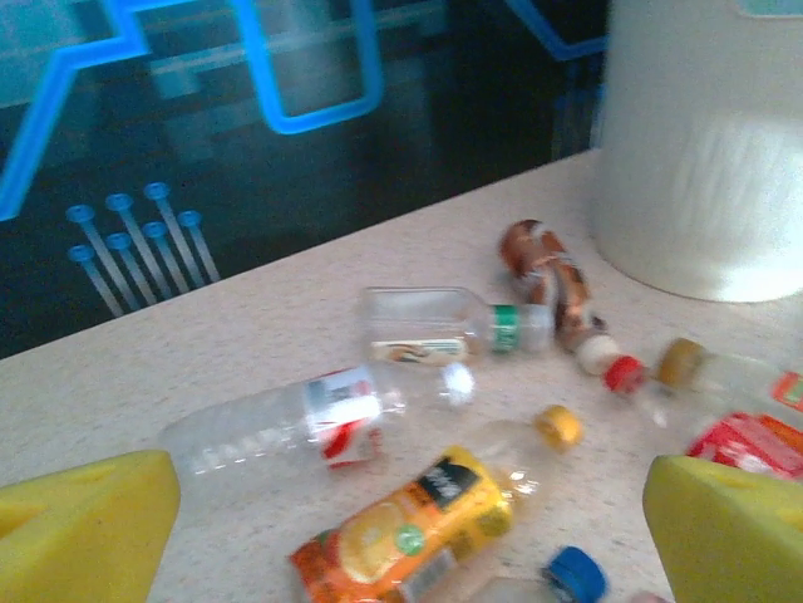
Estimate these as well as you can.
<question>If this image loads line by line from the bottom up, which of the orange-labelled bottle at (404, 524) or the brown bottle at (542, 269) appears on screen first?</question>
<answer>the orange-labelled bottle</answer>
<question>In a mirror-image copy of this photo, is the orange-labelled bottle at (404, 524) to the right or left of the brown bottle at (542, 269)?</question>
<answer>right</answer>
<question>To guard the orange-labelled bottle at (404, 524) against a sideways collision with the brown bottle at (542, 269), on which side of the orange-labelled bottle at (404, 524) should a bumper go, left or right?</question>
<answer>right</answer>
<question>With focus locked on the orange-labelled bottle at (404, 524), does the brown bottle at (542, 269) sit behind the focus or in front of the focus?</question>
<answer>behind the focus</answer>
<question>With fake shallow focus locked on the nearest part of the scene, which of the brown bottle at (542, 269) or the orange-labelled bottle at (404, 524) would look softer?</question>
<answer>the brown bottle</answer>
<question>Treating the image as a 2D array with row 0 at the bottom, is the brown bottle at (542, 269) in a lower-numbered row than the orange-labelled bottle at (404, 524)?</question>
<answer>no</answer>
